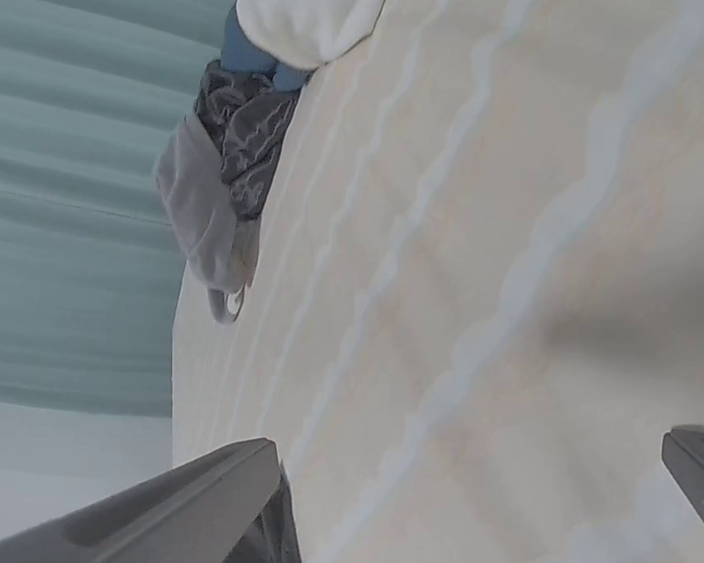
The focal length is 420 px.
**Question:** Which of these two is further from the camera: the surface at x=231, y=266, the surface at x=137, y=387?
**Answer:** the surface at x=137, y=387

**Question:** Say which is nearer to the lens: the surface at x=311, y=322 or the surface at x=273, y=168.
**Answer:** the surface at x=311, y=322

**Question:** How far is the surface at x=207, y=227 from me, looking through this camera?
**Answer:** 19.0 inches

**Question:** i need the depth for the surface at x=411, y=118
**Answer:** 8.3 inches

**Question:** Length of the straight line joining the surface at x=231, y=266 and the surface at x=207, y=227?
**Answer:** 2.1 inches

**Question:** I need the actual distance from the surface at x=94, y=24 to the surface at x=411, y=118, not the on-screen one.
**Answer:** 63.3 inches

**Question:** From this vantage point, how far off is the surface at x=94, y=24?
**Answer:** 49.2 inches

